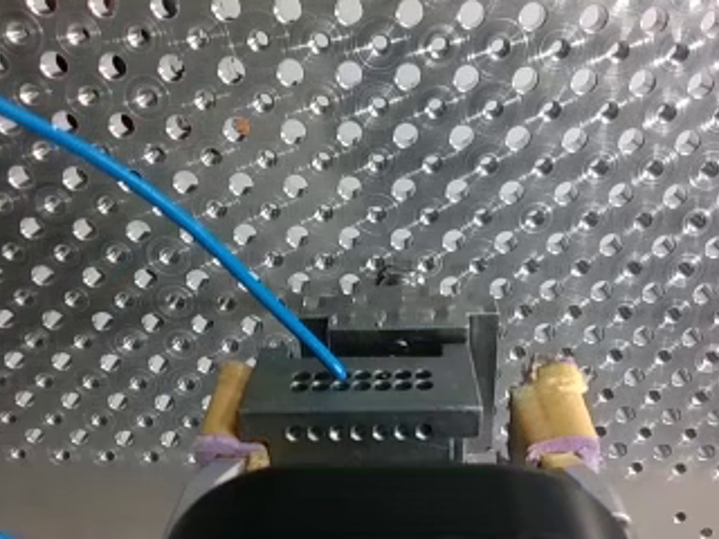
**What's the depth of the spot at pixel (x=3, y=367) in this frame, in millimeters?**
295 millimeters.

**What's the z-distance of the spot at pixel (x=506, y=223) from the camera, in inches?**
10.3 inches.

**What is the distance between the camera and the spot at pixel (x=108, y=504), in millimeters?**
328 millimeters.

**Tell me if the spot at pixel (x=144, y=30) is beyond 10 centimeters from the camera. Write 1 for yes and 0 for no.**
1

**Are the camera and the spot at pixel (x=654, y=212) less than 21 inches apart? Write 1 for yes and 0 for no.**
1

